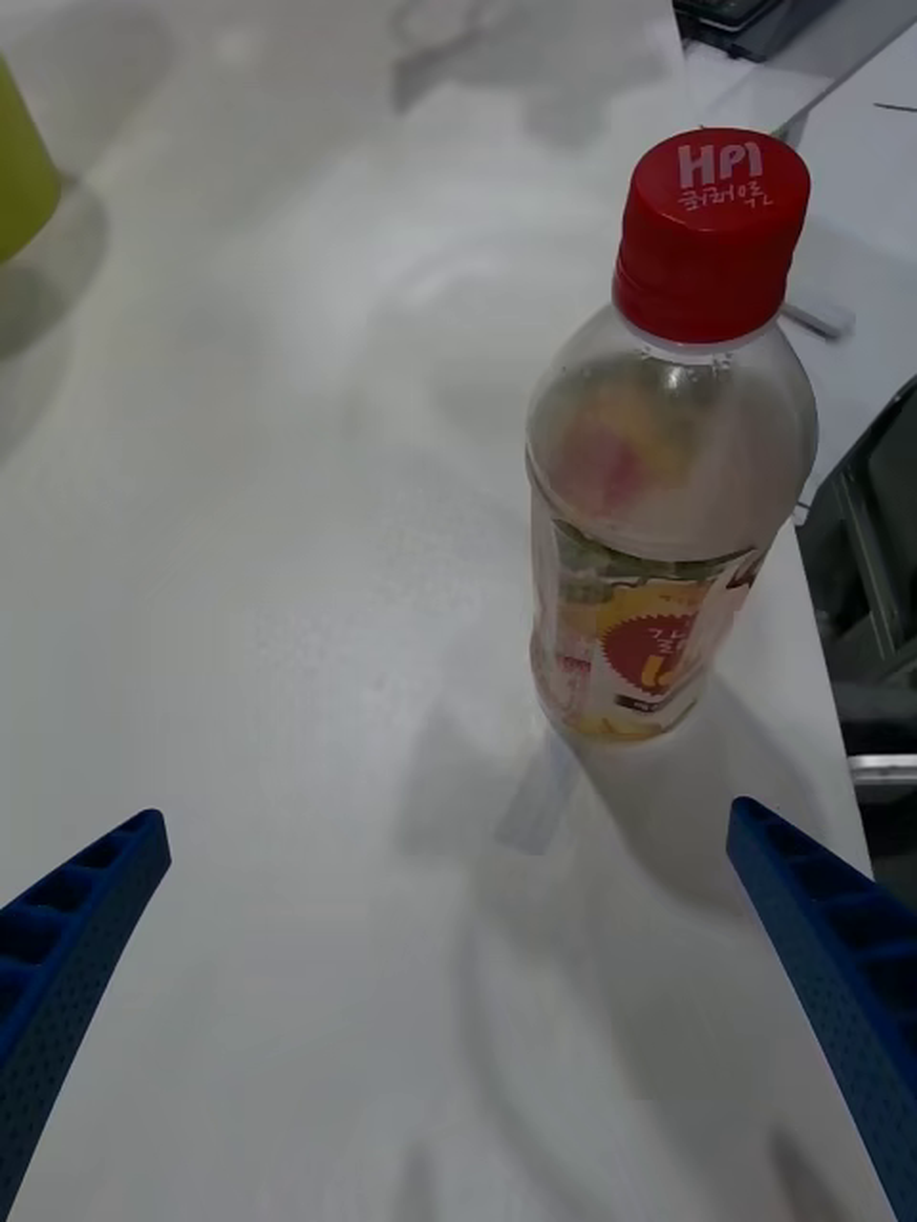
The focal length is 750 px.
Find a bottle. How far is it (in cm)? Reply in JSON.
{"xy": [658, 464], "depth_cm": 15.8}
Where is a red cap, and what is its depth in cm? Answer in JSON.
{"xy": [707, 235], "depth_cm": 12.0}
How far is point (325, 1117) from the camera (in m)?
0.247
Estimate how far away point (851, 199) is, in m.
1.643
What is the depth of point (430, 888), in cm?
27.7
